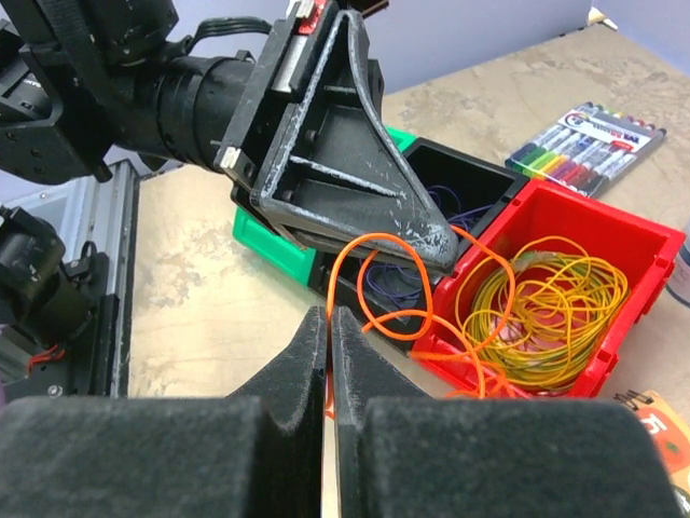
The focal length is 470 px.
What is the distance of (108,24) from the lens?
7.97 inches

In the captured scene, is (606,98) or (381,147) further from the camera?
(606,98)

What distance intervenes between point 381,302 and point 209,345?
0.180m

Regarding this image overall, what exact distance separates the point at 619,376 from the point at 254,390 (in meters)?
0.369

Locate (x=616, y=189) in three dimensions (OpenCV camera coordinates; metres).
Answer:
(0.274, -0.070, 0.479)

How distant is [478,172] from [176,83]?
11.35 inches

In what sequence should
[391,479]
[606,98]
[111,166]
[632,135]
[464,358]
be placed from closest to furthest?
[391,479], [464,358], [632,135], [606,98], [111,166]

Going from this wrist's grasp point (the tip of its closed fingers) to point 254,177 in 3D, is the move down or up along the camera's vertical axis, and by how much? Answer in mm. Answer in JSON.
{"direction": "up", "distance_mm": 53}

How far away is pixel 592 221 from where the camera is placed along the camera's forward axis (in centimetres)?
37.7

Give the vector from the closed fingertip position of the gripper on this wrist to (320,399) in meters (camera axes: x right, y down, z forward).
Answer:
(0.001, 0.005, -0.074)

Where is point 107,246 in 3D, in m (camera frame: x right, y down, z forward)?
(-0.302, -0.016, 0.585)

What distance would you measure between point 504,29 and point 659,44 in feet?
0.661

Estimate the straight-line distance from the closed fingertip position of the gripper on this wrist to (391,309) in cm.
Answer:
26.4

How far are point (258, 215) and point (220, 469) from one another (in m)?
0.198

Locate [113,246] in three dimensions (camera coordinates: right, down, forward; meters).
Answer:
(-0.293, -0.016, 0.583)

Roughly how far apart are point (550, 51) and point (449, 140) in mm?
229

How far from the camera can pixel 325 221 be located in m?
0.194

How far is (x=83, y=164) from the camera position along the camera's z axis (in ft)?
0.830

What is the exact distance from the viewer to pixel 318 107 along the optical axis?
0.210 m

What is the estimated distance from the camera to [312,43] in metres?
0.204

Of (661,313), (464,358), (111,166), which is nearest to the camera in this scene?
(464,358)

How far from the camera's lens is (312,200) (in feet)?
0.675

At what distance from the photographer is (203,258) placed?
54.2 cm

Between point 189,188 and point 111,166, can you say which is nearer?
point 189,188

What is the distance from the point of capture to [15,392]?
44.3 centimetres

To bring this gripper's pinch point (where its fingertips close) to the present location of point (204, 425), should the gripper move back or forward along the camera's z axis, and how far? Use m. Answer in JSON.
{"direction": "back", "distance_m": 0.117}

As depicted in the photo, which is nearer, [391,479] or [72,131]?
[391,479]
